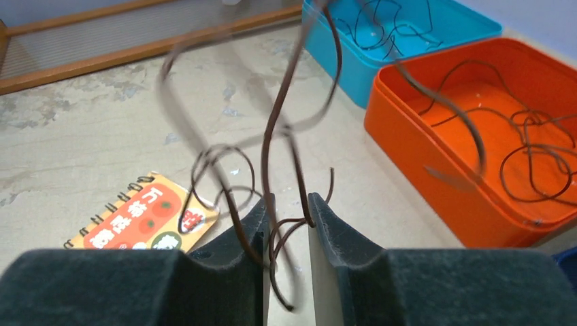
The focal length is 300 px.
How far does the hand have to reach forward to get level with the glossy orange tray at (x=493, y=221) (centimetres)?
Approx. 1.2 centimetres.
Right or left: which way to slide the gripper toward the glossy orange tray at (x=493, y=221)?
Right.
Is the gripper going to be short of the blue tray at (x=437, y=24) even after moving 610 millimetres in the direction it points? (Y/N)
N.
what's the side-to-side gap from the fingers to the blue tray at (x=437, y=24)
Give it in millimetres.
Right 205 millimetres.
